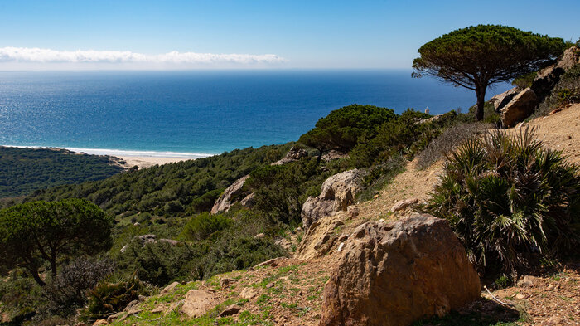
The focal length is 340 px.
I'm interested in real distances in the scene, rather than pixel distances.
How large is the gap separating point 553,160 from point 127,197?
1794 inches

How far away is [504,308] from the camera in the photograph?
4191 millimetres

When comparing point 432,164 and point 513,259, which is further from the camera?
point 432,164

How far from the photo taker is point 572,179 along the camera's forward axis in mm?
5250

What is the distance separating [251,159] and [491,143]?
40.6 metres

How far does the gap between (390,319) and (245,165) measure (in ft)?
133

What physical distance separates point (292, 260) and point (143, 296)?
164 inches

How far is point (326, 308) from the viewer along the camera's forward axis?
4445mm

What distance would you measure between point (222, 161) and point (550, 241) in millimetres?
47810

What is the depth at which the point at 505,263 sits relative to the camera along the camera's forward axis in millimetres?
4980

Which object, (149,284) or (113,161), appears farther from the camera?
(113,161)

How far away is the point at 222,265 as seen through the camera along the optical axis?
1026 cm

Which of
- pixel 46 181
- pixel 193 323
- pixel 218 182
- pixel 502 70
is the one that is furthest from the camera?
pixel 46 181

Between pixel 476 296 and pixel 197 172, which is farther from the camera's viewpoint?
pixel 197 172

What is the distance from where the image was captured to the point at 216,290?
753 cm

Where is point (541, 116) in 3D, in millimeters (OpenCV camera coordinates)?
(10075, -1859, 13500)

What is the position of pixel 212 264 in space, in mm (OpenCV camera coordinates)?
(-2477, 3232, 10773)

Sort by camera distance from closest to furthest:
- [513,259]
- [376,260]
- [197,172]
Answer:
[376,260], [513,259], [197,172]

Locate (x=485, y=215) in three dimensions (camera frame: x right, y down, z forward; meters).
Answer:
(3.09, 0.82, 5.32)

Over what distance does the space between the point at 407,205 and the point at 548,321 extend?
4.21m

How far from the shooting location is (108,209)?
40.5 meters

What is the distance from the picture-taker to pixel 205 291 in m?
7.39

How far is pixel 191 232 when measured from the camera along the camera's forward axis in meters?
19.6
